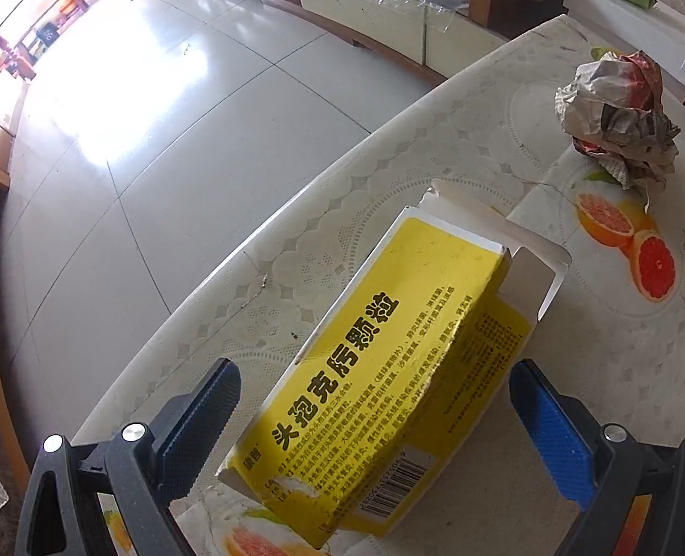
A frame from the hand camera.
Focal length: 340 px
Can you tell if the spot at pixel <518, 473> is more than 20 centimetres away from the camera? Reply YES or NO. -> NO
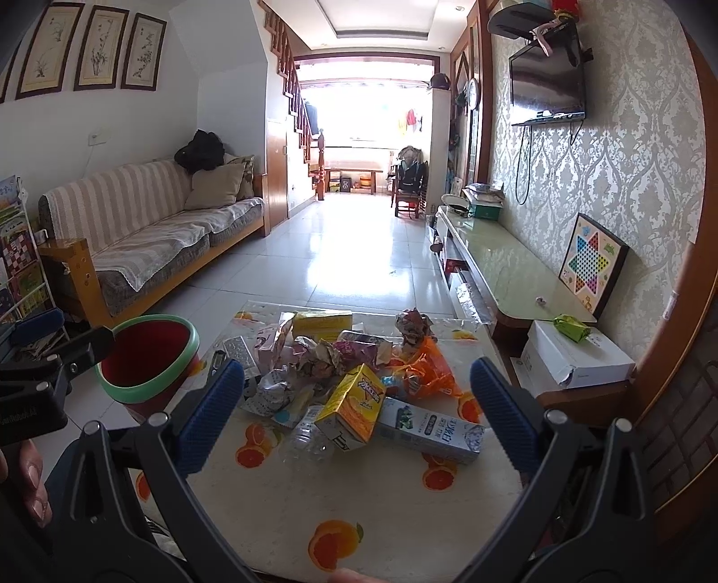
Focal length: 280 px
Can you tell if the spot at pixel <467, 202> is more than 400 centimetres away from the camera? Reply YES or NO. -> NO
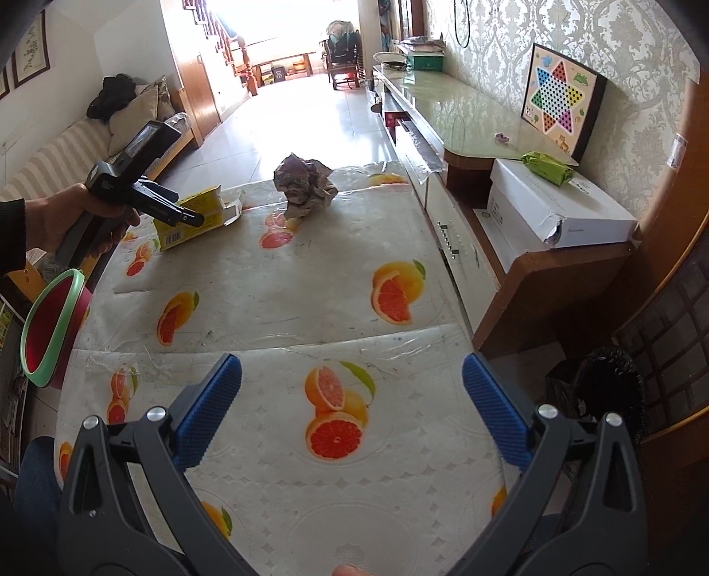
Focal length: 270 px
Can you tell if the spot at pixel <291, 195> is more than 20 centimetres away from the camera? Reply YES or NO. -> YES
